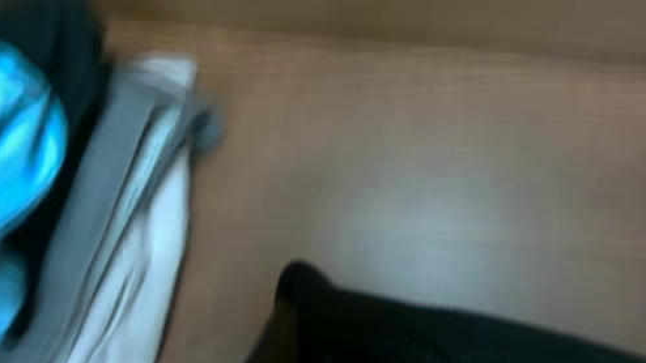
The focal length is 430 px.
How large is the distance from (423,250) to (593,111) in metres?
0.184

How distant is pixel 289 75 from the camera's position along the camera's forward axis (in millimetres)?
360

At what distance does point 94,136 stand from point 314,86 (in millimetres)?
179

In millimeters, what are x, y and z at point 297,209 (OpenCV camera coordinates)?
(-20, 22, 332)

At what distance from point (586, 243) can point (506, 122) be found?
110 millimetres

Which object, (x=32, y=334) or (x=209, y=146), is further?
(x=209, y=146)

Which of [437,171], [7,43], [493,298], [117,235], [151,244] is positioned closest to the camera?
[7,43]

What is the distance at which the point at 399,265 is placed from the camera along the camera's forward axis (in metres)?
0.322

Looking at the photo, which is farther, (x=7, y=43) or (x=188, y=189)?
(x=188, y=189)

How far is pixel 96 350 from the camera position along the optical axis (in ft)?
0.888

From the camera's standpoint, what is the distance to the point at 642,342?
308mm

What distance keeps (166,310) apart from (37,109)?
15.7 cm

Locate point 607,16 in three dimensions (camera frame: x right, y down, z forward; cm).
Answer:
(20.8, -12.1, 31.0)

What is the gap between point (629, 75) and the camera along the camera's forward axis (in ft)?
1.174

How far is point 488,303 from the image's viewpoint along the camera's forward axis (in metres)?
0.315

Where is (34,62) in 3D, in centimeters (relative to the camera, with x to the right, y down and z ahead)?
(-15.0, -6.2, 21.5)

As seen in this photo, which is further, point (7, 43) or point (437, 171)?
point (437, 171)

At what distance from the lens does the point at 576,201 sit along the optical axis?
0.333m

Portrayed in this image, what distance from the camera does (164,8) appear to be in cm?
35.1

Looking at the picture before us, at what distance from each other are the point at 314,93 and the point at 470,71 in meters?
0.133

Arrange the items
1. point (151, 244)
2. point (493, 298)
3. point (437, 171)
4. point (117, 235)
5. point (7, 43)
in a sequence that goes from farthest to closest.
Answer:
point (437, 171) → point (493, 298) → point (151, 244) → point (117, 235) → point (7, 43)

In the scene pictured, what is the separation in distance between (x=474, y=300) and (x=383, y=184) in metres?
0.108

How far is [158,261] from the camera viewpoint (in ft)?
0.954
